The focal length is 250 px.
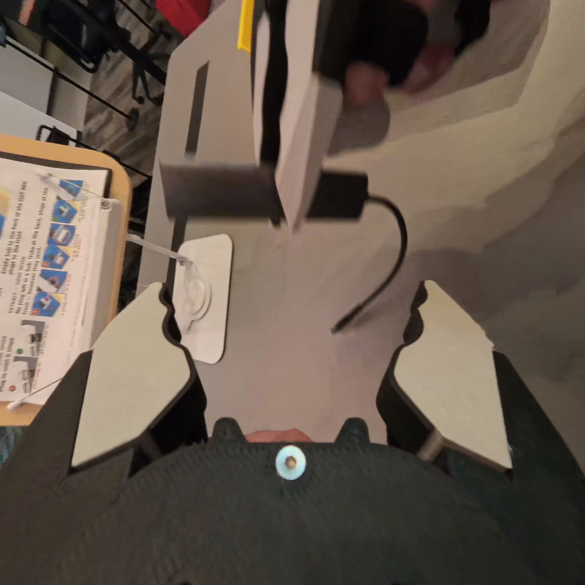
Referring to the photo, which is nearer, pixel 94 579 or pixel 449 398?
pixel 94 579

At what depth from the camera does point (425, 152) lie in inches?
10.37

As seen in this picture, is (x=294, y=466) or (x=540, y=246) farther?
(x=540, y=246)

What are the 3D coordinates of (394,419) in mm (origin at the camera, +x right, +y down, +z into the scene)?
(29, 36, 69)

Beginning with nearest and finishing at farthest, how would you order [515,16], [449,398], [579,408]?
[449,398] < [579,408] < [515,16]

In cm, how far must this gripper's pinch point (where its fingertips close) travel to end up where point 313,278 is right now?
18.5

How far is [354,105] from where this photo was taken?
11.0cm

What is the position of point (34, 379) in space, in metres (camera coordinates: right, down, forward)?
(-0.295, 0.099, 0.280)

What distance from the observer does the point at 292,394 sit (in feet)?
1.07

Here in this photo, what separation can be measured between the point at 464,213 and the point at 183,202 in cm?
25.2

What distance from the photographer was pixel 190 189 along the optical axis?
0.369 ft

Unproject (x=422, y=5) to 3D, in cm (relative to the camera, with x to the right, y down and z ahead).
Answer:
(4.7, -10.4, 8.9)

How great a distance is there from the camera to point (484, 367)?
7.3 cm

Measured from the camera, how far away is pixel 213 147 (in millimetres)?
491

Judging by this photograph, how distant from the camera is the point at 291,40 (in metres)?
0.10

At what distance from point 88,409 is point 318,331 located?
265 millimetres

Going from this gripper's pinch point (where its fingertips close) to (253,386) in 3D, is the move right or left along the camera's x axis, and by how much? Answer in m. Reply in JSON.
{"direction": "left", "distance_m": 0.059}

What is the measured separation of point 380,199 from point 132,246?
2.60m

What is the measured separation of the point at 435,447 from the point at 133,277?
2099 millimetres

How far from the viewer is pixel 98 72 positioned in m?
3.56

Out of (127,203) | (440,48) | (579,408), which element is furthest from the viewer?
(127,203)

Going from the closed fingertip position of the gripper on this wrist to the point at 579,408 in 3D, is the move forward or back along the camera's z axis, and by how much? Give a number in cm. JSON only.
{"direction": "forward", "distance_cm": 3.9}

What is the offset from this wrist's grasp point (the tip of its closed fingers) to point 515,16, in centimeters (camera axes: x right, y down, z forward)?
(20.9, -24.8, 8.8)

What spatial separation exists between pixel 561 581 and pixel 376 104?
156mm

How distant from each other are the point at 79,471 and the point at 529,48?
40.4 cm

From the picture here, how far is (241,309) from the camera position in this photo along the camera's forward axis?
0.40 metres
